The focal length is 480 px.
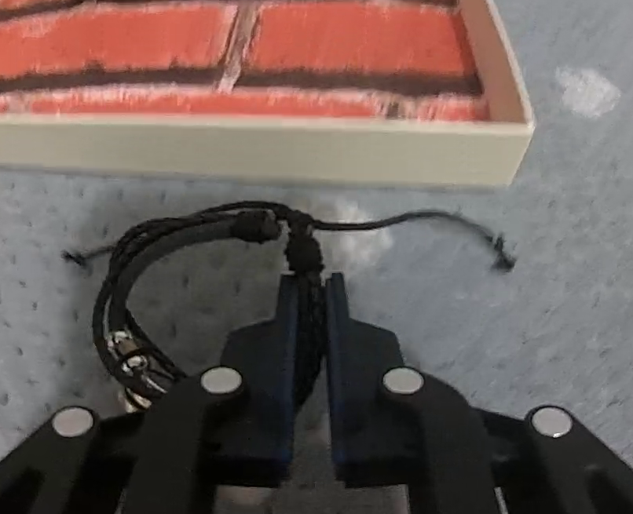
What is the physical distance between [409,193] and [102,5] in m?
0.23

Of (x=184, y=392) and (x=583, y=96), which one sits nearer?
(x=184, y=392)

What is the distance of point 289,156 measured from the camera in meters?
0.17

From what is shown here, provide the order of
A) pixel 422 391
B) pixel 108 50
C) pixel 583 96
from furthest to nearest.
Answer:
pixel 108 50 → pixel 583 96 → pixel 422 391

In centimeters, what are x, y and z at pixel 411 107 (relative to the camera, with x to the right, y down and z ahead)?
(4.2, -6.5, 20.2)

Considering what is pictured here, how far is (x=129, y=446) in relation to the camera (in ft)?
0.23

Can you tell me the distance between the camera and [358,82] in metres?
0.21

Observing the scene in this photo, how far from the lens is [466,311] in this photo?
15.4 cm

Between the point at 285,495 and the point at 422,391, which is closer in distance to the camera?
the point at 422,391

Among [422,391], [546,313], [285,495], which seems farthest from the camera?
[546,313]

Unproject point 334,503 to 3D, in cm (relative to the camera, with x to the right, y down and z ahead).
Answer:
(0.5, 7.1, 12.5)

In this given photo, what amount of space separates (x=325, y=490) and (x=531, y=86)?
0.642ft

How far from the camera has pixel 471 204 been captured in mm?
175

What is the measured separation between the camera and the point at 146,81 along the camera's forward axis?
214 mm

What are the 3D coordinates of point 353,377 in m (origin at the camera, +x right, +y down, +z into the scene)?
(0.006, 0.021, 0.083)

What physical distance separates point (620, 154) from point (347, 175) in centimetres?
12.8

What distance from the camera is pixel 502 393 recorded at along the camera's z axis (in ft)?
0.46

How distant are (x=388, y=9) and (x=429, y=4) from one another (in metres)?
0.03

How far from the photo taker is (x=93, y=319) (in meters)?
0.13

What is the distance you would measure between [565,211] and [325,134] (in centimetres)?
9.9

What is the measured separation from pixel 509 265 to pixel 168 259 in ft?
0.39

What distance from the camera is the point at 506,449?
0.07 metres

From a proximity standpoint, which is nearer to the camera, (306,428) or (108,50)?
(306,428)
